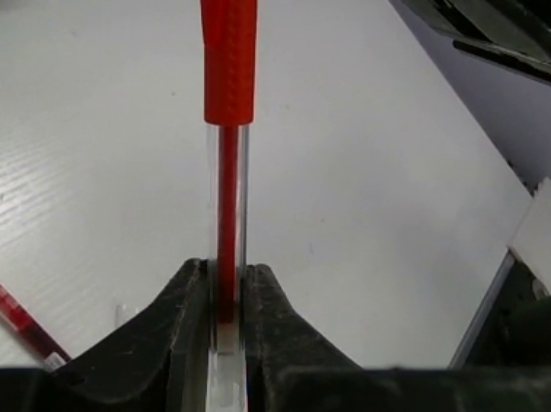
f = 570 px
the surface at (99, 393) observed depth = 66 mm
viewer distance to the surface at (155, 57) = 396 mm
shallower of the surface at (34, 195) and the surface at (162, 315) = the surface at (162, 315)
measured distance the surface at (162, 315) to the surface at (104, 54) = 305 mm
the surface at (104, 54)/the surface at (322, 15) closer to camera = the surface at (104, 54)
